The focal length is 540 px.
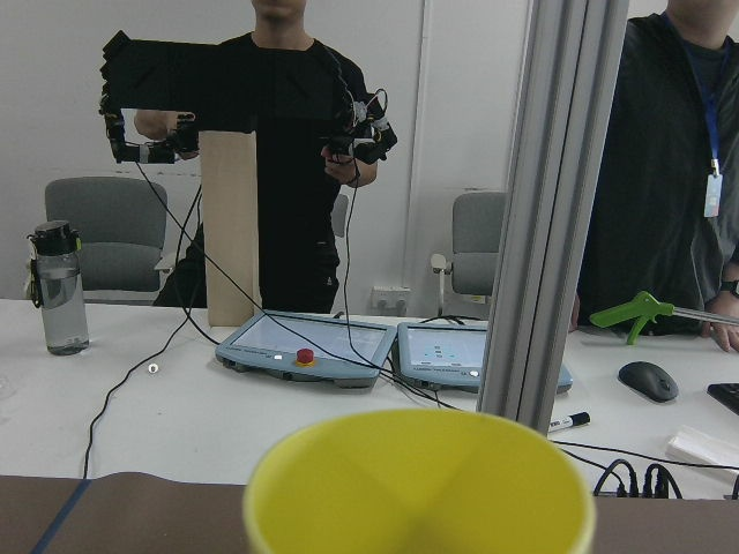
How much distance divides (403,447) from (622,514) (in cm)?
45.0

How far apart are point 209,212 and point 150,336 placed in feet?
0.885

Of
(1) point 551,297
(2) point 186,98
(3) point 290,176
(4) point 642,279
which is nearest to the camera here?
(1) point 551,297

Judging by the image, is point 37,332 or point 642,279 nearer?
point 37,332

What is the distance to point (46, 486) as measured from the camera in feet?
1.662

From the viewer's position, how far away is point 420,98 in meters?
2.240

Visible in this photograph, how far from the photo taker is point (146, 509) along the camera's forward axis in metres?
0.485

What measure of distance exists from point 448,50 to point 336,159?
1349 mm

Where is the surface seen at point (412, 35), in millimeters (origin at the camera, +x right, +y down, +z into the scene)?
(172, -987, 2163)

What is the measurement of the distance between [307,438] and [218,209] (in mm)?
961

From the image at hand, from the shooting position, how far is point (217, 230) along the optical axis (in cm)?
106.5

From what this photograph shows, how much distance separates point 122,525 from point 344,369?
474mm

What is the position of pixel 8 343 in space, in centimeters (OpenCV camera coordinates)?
(-67.3, 11.8, 99.6)

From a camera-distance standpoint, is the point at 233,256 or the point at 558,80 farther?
the point at 233,256

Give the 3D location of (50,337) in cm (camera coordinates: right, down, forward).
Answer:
(-56.8, 10.2, 95.2)

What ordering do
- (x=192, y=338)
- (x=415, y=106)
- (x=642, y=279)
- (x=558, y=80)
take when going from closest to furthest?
(x=558, y=80)
(x=192, y=338)
(x=642, y=279)
(x=415, y=106)

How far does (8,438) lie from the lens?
0.731m

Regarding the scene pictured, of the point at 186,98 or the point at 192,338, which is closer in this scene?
the point at 186,98

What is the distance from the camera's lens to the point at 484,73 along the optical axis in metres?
2.221

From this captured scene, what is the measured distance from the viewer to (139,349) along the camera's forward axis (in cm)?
100.2

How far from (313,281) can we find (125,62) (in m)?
0.694

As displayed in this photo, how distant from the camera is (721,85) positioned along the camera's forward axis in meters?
1.106

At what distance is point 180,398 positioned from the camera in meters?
0.852
